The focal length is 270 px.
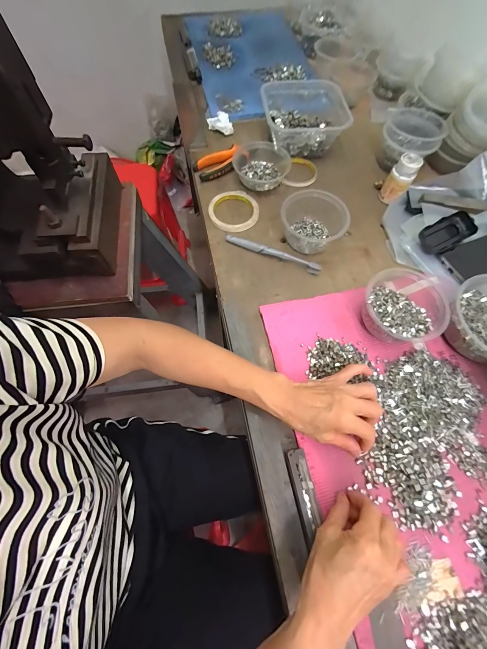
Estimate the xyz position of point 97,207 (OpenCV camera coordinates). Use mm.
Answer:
(-263, -210, 487)

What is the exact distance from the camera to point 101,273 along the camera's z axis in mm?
499

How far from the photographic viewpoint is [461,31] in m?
1.20

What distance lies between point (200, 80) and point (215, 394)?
0.96 m

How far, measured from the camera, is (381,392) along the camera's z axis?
1.266 ft

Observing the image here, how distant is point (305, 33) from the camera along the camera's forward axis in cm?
73.6

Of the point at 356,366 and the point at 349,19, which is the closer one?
the point at 356,366

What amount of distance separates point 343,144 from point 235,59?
17.67 inches

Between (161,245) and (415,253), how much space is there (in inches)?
25.08

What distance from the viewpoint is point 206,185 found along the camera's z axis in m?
0.56

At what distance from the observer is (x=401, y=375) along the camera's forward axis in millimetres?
394

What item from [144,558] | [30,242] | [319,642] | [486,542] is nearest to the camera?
[319,642]

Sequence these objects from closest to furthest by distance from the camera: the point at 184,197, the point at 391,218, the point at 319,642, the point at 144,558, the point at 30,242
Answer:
the point at 319,642, the point at 144,558, the point at 30,242, the point at 391,218, the point at 184,197

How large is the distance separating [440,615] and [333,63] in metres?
1.07

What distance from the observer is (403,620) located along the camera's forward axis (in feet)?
0.95

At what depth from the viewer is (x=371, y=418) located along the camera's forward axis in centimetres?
33.7

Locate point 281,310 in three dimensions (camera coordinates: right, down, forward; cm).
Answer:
(6.2, -2.2, 44.0)

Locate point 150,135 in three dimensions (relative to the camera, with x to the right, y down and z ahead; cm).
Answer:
(-46.8, -94.7, 136.5)

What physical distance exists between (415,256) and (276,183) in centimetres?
29.6

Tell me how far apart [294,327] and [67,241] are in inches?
15.39

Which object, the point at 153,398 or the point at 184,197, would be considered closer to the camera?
the point at 153,398

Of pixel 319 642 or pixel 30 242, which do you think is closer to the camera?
pixel 319 642

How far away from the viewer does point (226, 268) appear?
484 millimetres
